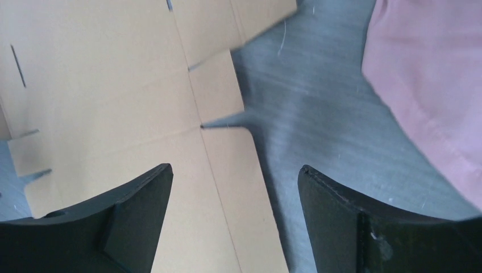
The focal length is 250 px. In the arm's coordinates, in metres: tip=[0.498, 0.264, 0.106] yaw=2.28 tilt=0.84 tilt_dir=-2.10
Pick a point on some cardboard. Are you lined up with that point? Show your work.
Cardboard: pixel (128, 69)
Spot straight below the gripper: (266, 150)
Gap right in the picture ≈ -0.155 m
Gap up in the picture ≈ 0.085 m
Picture right, in the arm's axes = (cos(yaw), sin(yaw)) = (cos(2.28), sin(2.28)) = (-0.651, 0.759)
Picture up, in the arm's axes = (-sin(yaw), cos(yaw)) = (-0.759, -0.651)
Move = gap right × picture right + gap up × picture up = -0.155 × (-0.651, 0.759) + 0.085 × (-0.759, -0.651) = (0.036, -0.173) m
New position = tip + move = (0.498, 0.264) + (0.036, -0.173) = (0.534, 0.091) m
Length of the move = √(0.036² + (-0.173)²) = 0.177 m
Lined up (within 0.02 m)? 0.177 ≥ 0.02, so no
